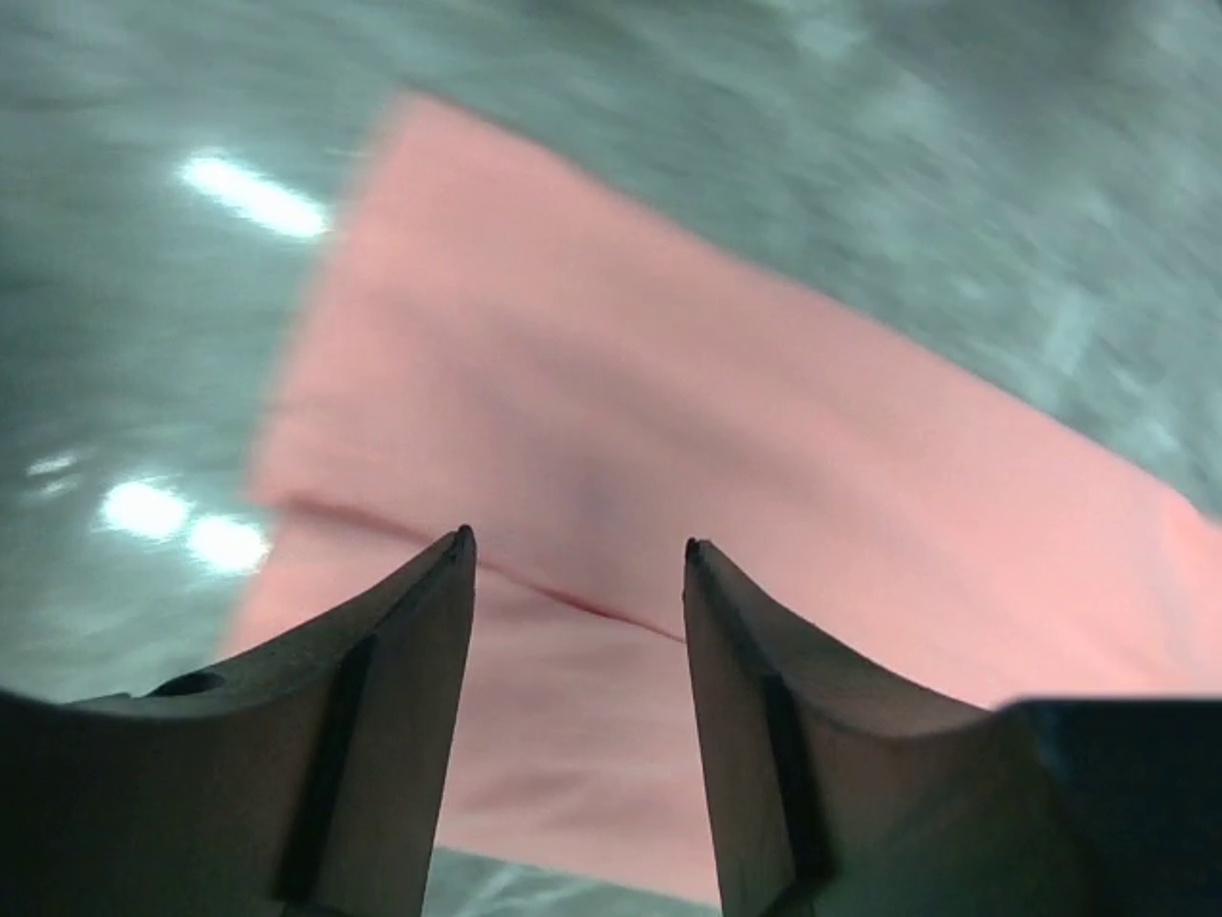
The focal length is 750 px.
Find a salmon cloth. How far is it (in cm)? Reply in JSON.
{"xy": [531, 363], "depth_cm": 23.4}
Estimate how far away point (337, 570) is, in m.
0.230
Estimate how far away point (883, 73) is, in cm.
24.7
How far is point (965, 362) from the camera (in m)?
0.275
